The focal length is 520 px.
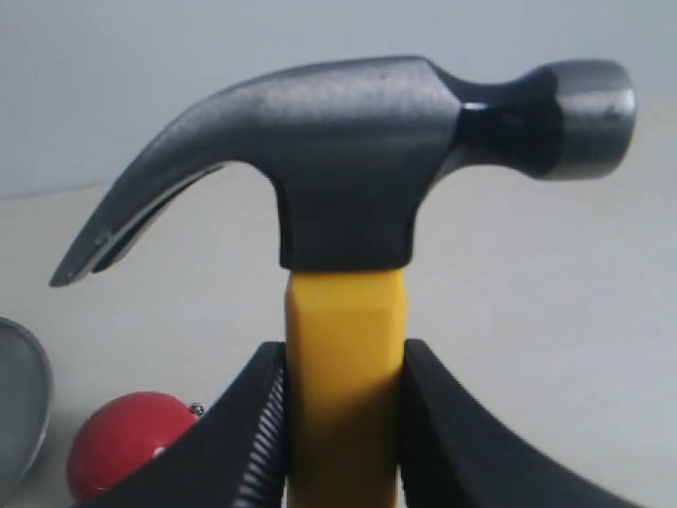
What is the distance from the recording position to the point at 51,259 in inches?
21.40

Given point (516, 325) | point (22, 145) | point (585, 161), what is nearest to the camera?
point (585, 161)

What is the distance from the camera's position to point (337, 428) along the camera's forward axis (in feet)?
0.328

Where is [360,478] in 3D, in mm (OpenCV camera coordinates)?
(4, 48, 103)

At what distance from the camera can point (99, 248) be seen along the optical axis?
10.3cm

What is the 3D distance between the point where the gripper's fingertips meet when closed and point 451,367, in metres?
0.321

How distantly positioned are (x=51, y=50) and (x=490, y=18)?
38.6 centimetres

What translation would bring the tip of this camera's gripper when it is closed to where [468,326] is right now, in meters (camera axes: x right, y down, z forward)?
(0.108, 0.044, 0.317)

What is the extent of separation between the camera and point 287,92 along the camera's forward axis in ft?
0.280

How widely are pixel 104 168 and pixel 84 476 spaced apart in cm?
33.7

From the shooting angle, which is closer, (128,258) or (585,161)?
(585,161)

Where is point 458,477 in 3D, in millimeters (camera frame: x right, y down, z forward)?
(16, 31, 67)

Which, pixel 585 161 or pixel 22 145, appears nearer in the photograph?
pixel 585 161

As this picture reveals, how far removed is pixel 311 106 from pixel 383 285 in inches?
1.35

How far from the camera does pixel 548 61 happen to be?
51.9cm

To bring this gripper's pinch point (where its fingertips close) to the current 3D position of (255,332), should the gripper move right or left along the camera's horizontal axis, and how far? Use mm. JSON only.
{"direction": "left", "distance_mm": 74}

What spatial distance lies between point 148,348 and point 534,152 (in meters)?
0.446

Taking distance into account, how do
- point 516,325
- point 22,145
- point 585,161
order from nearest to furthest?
point 585,161 → point 516,325 → point 22,145

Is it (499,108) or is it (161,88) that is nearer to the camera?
(499,108)

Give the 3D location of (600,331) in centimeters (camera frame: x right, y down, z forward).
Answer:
(21.0, 7.8, 42.0)

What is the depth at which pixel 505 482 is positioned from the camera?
6.7cm

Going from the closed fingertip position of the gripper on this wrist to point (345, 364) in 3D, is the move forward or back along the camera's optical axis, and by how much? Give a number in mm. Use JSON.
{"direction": "back", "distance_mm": 24}

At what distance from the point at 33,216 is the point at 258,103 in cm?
59.2

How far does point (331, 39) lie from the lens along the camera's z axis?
470 millimetres

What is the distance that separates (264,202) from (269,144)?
1.524ft

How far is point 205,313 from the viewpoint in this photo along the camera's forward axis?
48.0 cm

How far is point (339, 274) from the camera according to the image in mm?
96
